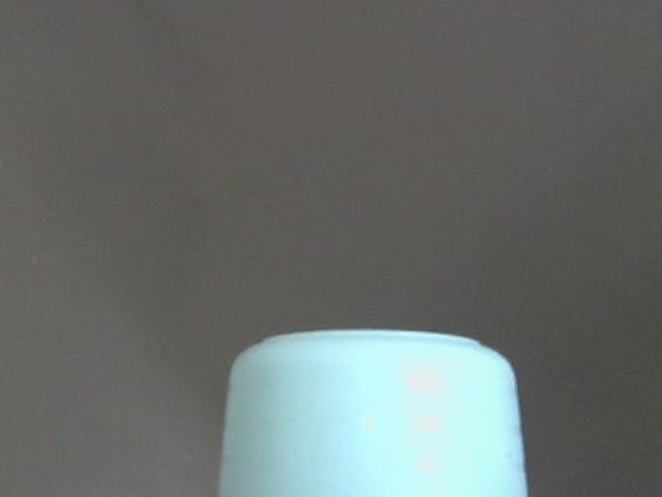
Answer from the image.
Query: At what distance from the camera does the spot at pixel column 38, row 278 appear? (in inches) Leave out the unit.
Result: 12.1
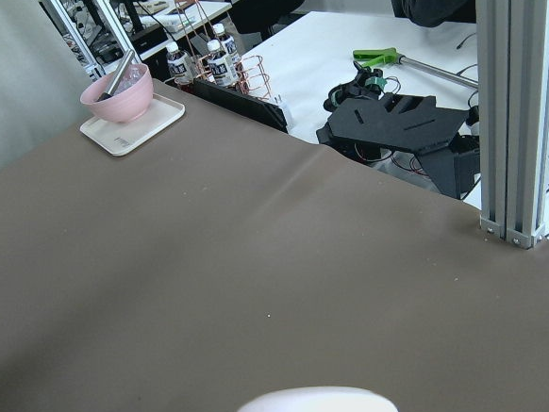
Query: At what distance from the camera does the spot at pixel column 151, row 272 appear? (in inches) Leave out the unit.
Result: 28.2
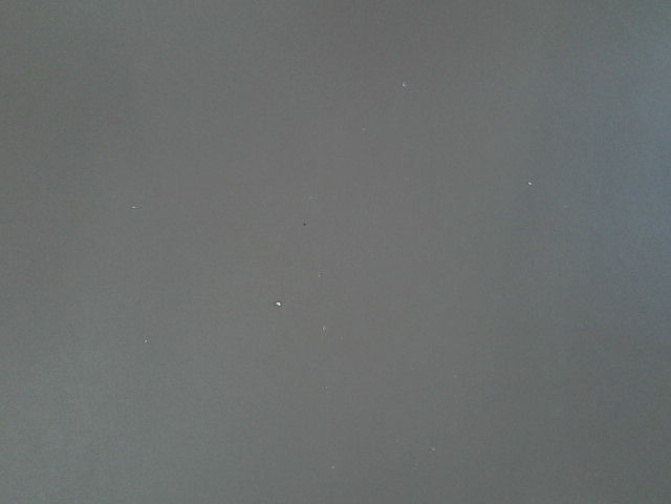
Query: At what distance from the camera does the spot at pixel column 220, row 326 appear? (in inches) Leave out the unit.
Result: 14.2
